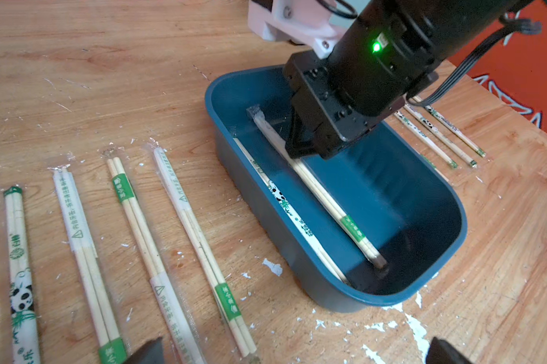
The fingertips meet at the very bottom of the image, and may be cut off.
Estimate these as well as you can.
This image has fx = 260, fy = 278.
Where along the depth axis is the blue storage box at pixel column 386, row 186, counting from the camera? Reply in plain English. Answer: Around 29.4cm.
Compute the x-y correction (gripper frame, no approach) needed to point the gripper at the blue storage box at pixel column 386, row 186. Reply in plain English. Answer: The gripper should go 10.6cm right and 2.9cm down.
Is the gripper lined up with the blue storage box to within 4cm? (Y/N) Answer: N
